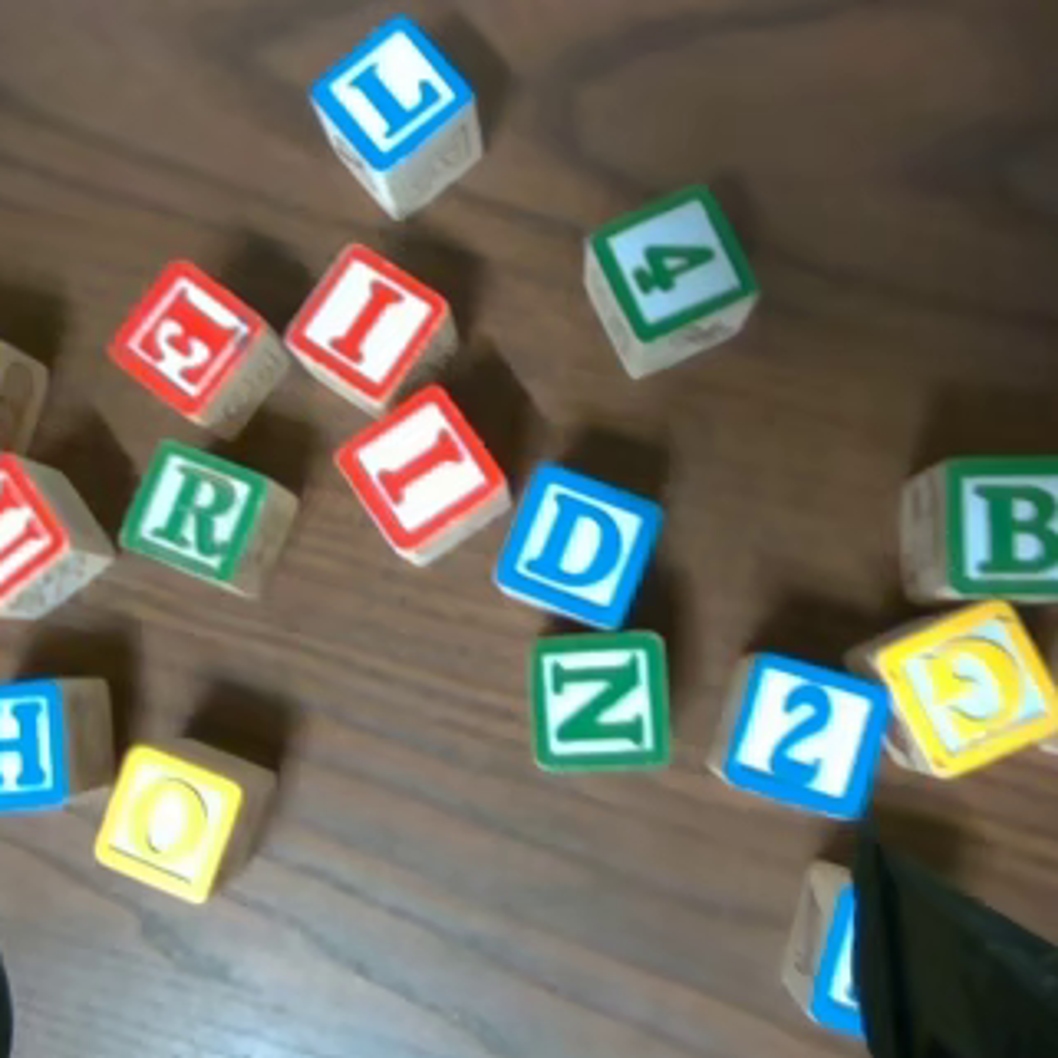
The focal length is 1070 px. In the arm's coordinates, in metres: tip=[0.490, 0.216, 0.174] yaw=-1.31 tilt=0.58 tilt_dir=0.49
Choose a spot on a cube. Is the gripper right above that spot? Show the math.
Cube: at (393, 100)
Going straight down, the gripper lands at: (504, 825)
Gap right in the picture ≈ -0.023 m
Gap up in the picture ≈ 0.173 m
Picture right, in the arm's axes = (cos(yaw), sin(yaw)) = (cos(-1.31), sin(-1.31)) = (0.258, -0.966)
Picture up, in the arm's axes = (-sin(yaw), cos(yaw)) = (0.966, 0.258)
Move = gap right × picture right + gap up × picture up = -0.023 × (0.258, -0.966) + 0.173 × (0.966, 0.258) = (0.161, 0.067) m
Target = tip + move = (0.490, 0.216) + (0.161, 0.067) = (0.651, 0.283) m
Distance to move = √(0.161² + 0.067²) = 0.174 m
Lined up (within 0.02 m)? 0.174 ≥ 0.02, so no
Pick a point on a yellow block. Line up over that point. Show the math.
Yellow block: at (980, 706)
Going straight down, the gripper lands at: (504, 825)
Gap right in the picture ≈ 0.102 m
Gap up in the picture ≈ 0.029 m
Picture right, in the arm's axes = (cos(yaw), sin(yaw)) = (cos(-1.31), sin(-1.31)) = (0.258, -0.966)
Picture up, in the arm's axes = (-sin(yaw), cos(yaw)) = (0.966, 0.258)
Move = gap right × picture right + gap up × picture up = 0.102 × (0.258, -0.966) + 0.029 × (0.966, 0.258) = (0.054, -0.091) m
Target = tip + move = (0.490, 0.216) + (0.054, -0.091) = (0.544, 0.125) m
Distance to move = √(0.054² + (-0.091)²) = 0.106 m
Lined up before moving (within 0.02 m)? 0.106 ≥ 0.02, so no
